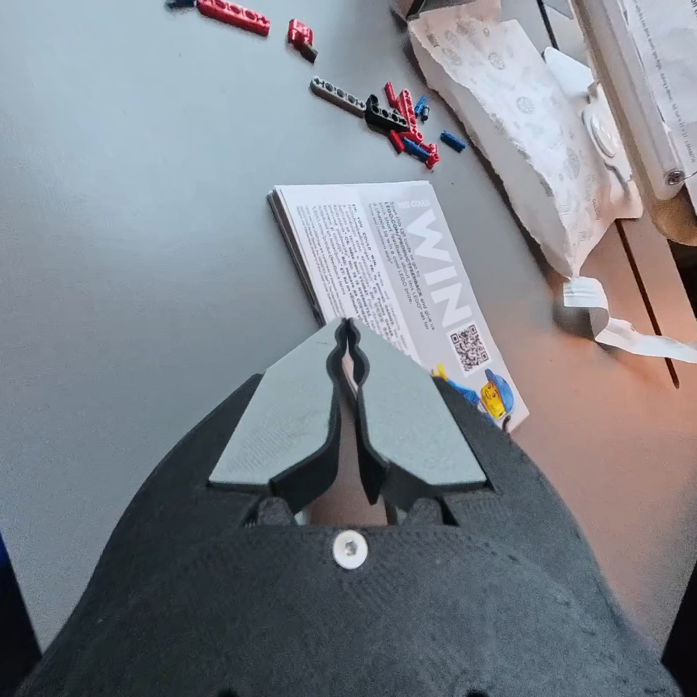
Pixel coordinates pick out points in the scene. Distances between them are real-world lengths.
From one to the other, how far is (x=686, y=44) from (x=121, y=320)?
0.48 metres

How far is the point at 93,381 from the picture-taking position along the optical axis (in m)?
0.11

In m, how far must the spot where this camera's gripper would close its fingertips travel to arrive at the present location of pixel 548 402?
0.20

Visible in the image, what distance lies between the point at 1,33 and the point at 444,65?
26.3 cm

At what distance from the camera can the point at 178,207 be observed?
0.14 metres

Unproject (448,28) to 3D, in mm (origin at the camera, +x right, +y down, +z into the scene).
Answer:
(85, -274, 250)

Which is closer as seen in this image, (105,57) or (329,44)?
(105,57)

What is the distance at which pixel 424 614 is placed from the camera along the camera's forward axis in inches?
1.69

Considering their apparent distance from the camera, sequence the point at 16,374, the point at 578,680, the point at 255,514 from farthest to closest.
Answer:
the point at 16,374 > the point at 255,514 > the point at 578,680

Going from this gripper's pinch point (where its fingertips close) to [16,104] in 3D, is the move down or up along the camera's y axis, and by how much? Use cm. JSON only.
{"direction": "up", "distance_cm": 8.3}

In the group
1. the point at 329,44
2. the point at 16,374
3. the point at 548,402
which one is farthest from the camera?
the point at 548,402

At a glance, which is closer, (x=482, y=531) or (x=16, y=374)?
(x=482, y=531)

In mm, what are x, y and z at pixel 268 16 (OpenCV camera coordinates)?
(-49, -203, 179)

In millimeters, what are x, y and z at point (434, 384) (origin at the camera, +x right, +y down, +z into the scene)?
(27, 12, 92)

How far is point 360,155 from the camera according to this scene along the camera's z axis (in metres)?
0.20

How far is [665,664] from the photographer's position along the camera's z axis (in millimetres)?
259

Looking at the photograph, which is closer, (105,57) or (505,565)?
(505,565)

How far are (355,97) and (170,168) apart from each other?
0.14m

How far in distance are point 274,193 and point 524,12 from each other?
0.46 meters

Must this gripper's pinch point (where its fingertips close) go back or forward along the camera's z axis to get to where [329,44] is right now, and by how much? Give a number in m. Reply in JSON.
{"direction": "forward", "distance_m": 0.046}

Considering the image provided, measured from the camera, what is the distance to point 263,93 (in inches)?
6.64

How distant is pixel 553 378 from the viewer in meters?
0.25

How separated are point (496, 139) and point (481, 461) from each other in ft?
0.93

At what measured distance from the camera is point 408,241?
0.665ft

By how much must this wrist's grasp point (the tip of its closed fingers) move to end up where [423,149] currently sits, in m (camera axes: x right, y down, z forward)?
(0.057, -0.134, 0.065)

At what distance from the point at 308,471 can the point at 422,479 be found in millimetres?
26

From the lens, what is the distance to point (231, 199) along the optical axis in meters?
0.15
